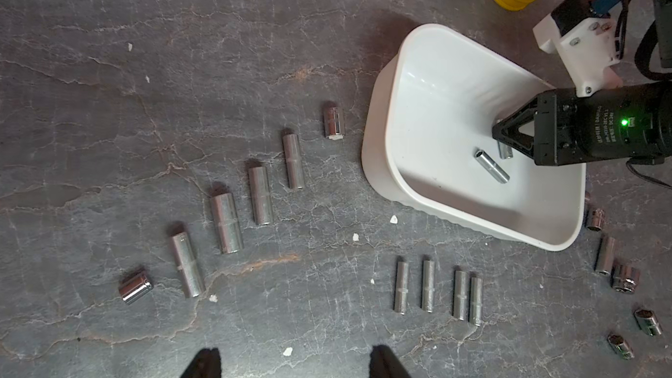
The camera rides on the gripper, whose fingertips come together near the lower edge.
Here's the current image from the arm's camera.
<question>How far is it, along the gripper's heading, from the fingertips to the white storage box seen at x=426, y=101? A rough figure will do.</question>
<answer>306 millimetres.</answer>
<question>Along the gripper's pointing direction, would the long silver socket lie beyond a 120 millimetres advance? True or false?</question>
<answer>True.</answer>
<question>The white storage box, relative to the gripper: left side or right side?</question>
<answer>Right.</answer>
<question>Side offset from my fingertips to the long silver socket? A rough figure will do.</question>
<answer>232 millimetres right.</answer>
